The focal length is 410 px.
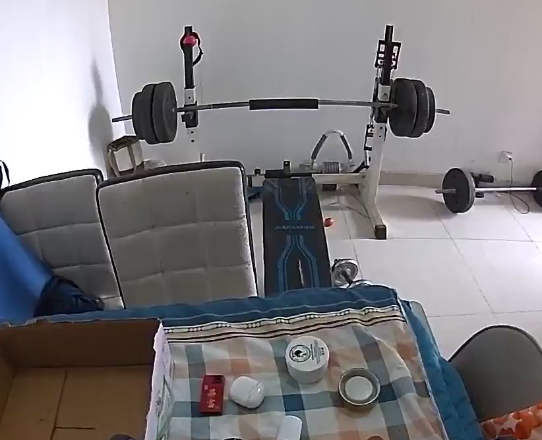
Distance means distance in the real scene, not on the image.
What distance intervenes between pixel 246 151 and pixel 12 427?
2126 mm

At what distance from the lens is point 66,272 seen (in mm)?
1212

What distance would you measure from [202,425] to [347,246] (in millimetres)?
1662

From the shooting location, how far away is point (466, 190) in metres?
2.28

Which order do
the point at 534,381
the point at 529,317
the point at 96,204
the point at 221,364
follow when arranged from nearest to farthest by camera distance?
the point at 534,381 < the point at 221,364 < the point at 96,204 < the point at 529,317

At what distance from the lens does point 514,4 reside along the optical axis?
193.8 centimetres

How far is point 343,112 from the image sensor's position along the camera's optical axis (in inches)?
93.59

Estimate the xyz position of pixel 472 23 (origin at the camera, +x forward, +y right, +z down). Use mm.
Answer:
(2043, 1131, -1270)

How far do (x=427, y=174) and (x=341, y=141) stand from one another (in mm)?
706

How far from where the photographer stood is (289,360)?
606 mm

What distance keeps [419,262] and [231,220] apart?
1280mm

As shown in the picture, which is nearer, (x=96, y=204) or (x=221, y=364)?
(x=221, y=364)

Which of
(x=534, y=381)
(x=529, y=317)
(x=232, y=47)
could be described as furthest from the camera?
(x=232, y=47)

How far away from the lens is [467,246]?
2134mm

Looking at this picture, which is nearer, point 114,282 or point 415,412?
point 415,412

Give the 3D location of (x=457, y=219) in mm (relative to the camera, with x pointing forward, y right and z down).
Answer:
(2353, 1149, -44)

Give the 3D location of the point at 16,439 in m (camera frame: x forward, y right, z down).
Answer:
(0.514, -0.446, 0.329)

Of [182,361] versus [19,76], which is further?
[19,76]

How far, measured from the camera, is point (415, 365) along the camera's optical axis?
0.59 metres

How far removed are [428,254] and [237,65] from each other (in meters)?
1.50

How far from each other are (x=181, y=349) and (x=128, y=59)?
2.05m

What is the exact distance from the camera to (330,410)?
1.831 feet

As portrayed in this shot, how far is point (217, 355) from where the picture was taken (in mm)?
654
